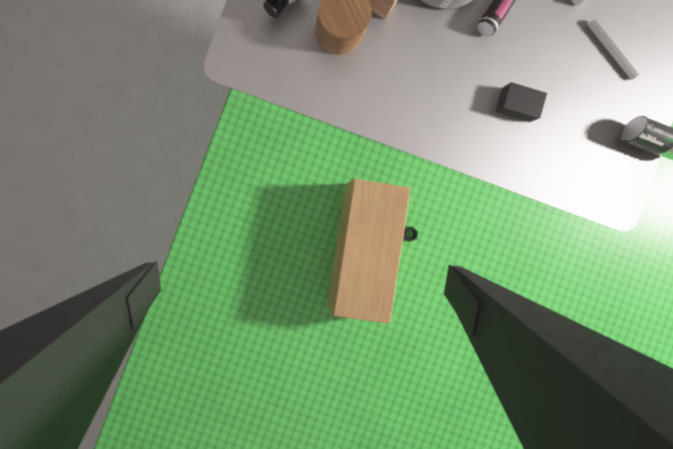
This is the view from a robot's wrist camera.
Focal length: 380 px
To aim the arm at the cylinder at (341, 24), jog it 3.3 centimeters right and 10.2 centimeters up.
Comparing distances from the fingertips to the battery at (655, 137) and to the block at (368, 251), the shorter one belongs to the block.
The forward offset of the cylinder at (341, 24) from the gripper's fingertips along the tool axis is 26.0 centimeters.
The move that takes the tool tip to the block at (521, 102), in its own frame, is 20.2 centimeters right, 3.8 centimeters up and 26.8 centimeters forward.
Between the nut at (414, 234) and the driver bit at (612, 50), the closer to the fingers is the nut.
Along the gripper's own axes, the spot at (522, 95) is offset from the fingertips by 20.4 centimeters right, 4.4 centimeters up and 27.0 centimeters forward.
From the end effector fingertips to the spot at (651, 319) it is 43.9 centimeters.
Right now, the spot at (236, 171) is 25.1 centimeters from the gripper tips.
